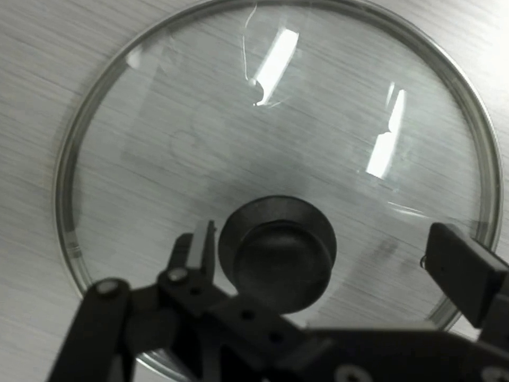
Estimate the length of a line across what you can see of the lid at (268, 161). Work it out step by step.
True size ≈ 24.3 cm
Edge pixels: (59, 158), (499, 165)
Size in the image = √((499 − 59)² + (165 − 158)²) = 440 px
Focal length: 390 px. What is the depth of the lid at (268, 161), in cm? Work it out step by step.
Depth = focal length × true size ÷ size in the image = 390 × 24.3 ÷ 440 = 21.5 cm
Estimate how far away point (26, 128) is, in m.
0.21
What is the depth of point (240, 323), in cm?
8.9
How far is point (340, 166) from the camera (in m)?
0.22
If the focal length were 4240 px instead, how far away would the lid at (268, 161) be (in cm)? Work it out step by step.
Depth = focal length × true size ÷ size in the image = 4240 × 24.3 ÷ 440 = 234.2 cm
